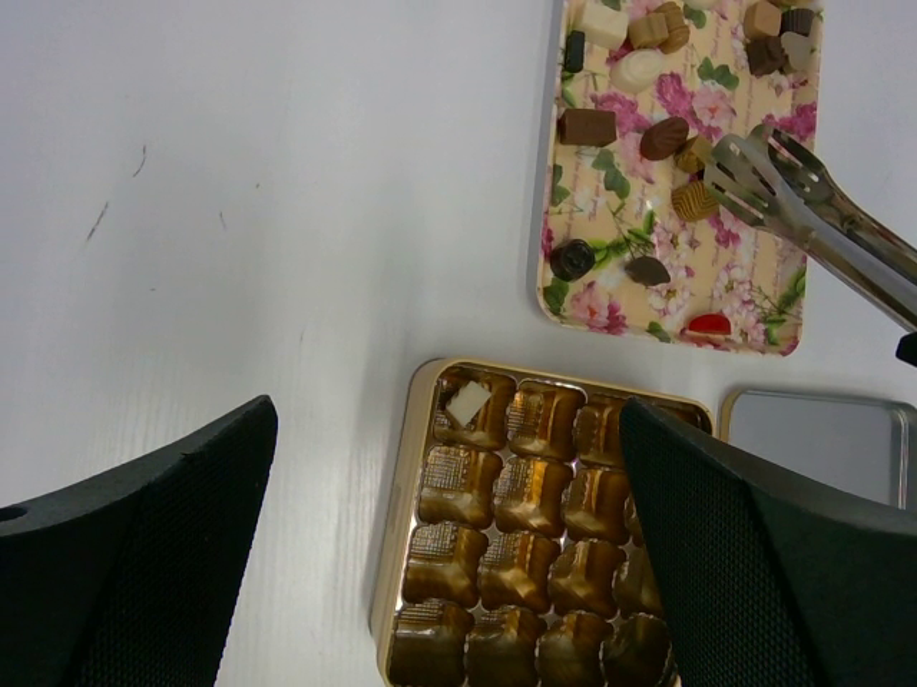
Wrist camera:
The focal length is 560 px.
- Ignore everything else; how wide is the chocolate at (581, 128)? No need to be exact. Say it as you would aloud.
- Two centimetres.
